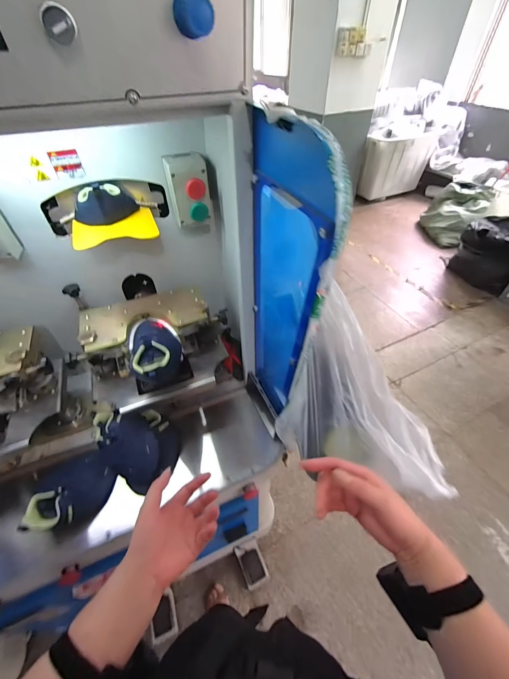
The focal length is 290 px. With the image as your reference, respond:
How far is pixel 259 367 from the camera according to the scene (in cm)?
74.7

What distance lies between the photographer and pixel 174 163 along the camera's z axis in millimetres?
541

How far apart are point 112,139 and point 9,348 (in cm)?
46.4

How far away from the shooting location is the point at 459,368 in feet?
6.111

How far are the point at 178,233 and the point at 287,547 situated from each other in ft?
4.231

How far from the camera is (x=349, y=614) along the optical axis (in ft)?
3.461

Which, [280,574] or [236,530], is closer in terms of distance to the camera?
[236,530]

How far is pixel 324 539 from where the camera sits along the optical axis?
3.965 feet

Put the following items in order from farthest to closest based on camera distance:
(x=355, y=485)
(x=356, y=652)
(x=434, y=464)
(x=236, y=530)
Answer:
(x=356, y=652) > (x=236, y=530) > (x=434, y=464) > (x=355, y=485)

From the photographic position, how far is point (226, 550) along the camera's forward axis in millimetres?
1104

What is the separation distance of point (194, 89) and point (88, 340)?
485 mm

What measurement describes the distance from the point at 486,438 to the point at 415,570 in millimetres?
1619

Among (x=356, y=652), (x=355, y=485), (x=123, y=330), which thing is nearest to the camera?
(x=355, y=485)

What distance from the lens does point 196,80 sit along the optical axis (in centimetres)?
33.1

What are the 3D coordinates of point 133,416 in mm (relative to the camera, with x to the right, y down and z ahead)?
(-278, 177, 661)

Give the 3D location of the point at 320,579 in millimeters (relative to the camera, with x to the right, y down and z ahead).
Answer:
(262, 948, 1142)

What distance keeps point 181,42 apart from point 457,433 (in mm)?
1917

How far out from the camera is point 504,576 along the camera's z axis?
1.149 m

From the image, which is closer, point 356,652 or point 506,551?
point 356,652

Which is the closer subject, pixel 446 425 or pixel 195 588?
pixel 195 588

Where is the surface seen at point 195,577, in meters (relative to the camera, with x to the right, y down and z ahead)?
(-0.235, 0.951, 1.154)

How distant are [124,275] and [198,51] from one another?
0.501 metres

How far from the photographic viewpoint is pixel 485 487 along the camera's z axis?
4.574 feet
